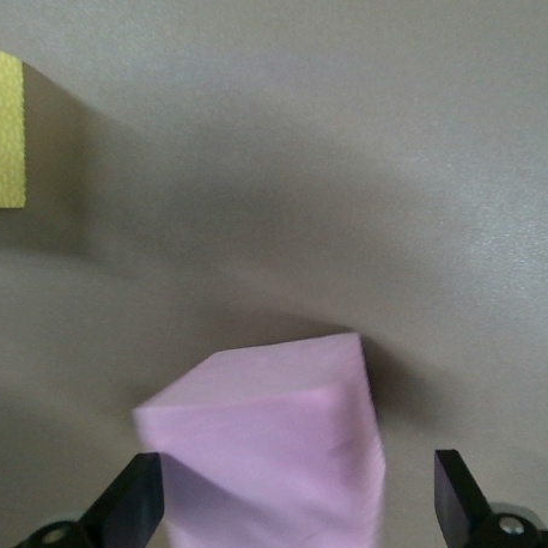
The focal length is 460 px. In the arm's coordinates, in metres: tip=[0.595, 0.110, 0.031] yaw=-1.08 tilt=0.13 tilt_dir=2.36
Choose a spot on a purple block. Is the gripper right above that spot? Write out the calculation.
Purple block: pixel (265, 433)
Spot straight below the gripper: (300, 457)
Error right in the image ≈ -0.004 m
Error up in the image ≈ 0.024 m
Image right, in the arm's axes = (cos(yaw), sin(yaw)) = (cos(-1.08), sin(-1.08)) = (0.471, -0.882)
Image up, in the arm's axes = (-sin(yaw), cos(yaw)) = (0.882, 0.471)
Move = error right × image right + error up × image up = -0.004 × (0.471, -0.882) + 0.024 × (0.882, 0.471) = (0.019, 0.015) m
New position = tip + move = (0.595, 0.110) + (0.019, 0.015) = (0.614, 0.125) m
Distance to move = √(0.019² + 0.015²) = 0.024 m
Lined up (within 0.02 m)? 0.024 ≥ 0.02, so no
